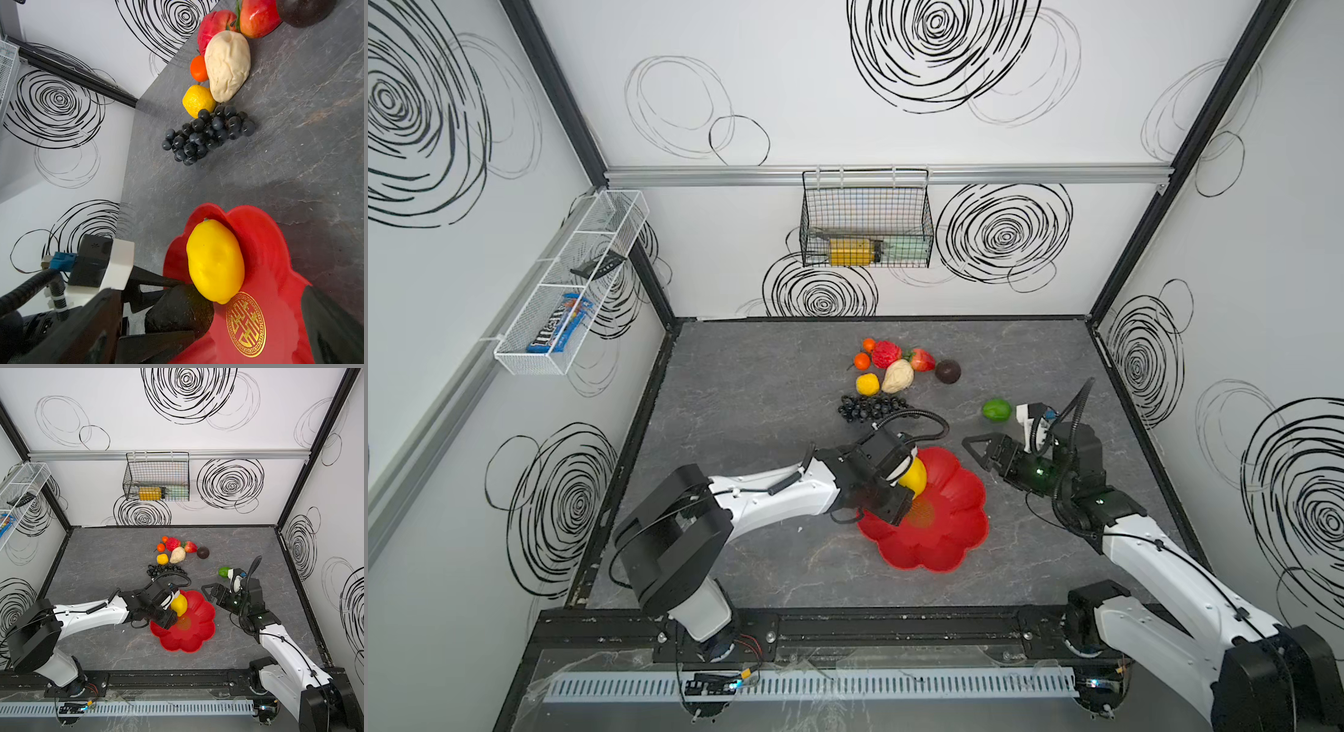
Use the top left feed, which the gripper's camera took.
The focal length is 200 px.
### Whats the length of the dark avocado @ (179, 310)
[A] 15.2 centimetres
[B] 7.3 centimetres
[B] 7.3 centimetres

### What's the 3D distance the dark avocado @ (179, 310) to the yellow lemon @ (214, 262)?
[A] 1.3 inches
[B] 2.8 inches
[B] 2.8 inches

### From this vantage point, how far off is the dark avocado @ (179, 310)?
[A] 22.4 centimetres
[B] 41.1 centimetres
[A] 22.4 centimetres

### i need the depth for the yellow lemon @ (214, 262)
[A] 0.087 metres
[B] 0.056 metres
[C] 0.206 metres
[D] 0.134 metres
[C] 0.206 metres

